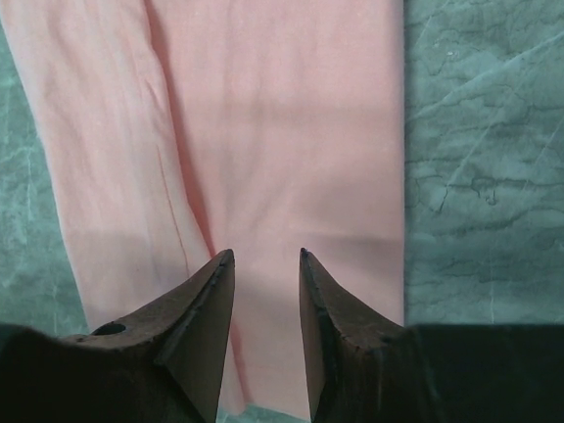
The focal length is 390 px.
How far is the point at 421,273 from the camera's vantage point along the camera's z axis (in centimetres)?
17.7

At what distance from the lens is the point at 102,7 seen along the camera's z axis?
194 mm

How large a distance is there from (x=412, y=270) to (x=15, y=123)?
0.826 feet

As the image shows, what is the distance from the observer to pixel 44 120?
0.744ft

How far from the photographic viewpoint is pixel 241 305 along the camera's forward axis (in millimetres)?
216

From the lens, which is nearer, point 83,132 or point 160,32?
point 160,32

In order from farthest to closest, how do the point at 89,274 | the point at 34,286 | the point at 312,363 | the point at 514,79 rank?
the point at 34,286 > the point at 89,274 > the point at 514,79 > the point at 312,363

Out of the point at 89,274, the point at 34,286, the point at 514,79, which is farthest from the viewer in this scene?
the point at 34,286

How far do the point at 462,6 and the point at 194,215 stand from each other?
156mm

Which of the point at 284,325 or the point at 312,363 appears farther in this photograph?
the point at 284,325

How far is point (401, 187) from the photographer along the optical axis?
0.554ft

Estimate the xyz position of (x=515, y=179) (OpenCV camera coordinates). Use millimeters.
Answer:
(93, -13, 153)

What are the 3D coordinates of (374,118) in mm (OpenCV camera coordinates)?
(39, -40, 165)

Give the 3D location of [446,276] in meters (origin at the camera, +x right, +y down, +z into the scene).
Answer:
(0.074, 0.029, 0.173)

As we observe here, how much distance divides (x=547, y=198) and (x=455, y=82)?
2.29 inches

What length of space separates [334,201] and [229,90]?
7.2 centimetres

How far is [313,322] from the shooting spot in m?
0.091

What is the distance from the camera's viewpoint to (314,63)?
0.167 m

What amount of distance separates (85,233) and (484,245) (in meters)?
0.226

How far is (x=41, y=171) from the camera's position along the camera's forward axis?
0.244 metres

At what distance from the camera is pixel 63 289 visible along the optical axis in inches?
10.58

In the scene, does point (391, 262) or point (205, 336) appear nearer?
point (205, 336)

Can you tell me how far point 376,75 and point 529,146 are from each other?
6.5cm
